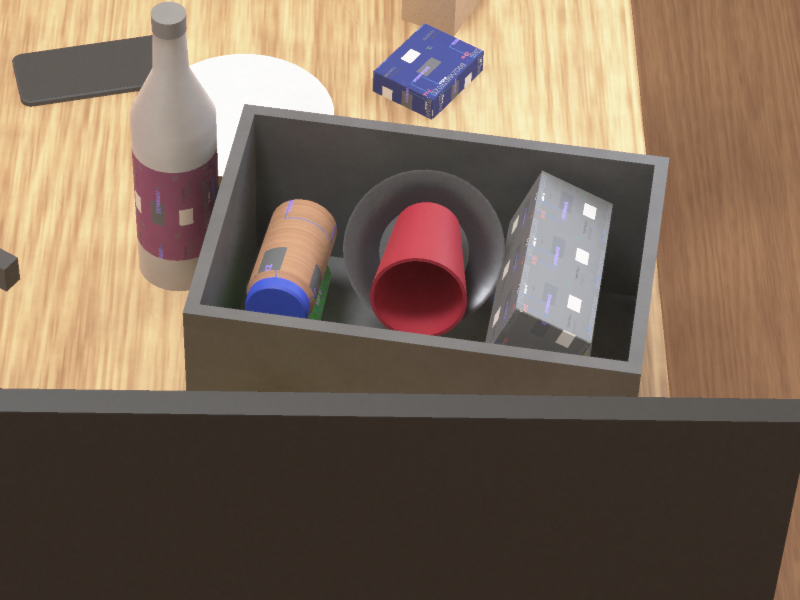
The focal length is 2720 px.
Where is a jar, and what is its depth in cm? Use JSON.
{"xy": [292, 260], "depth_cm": 235.1}
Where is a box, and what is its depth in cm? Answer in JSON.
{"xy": [551, 269], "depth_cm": 229.6}
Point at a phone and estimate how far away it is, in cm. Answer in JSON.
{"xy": [83, 71], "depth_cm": 268.6}
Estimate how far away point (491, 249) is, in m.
2.367
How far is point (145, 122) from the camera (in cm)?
236.0
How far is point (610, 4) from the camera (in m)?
2.791
